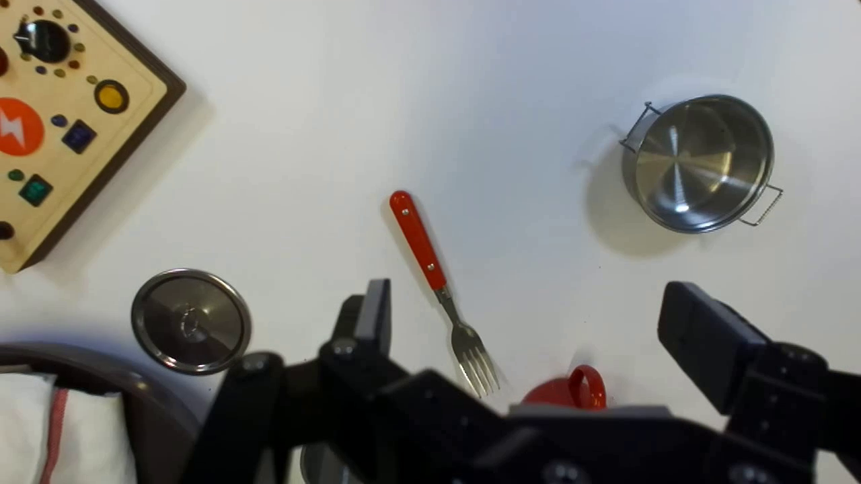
Teleop here, how wide is the lid seen at column 190, row 310 so I can set the jaws? Measure in mm. 98
Determine the distance from the lid seen at column 190, row 310 to the red handle seen at column 401, row 204. Measure in mm. 204
What's the z-distance of the lid seen at column 190, row 310 from the camera? Measure in mm. 416
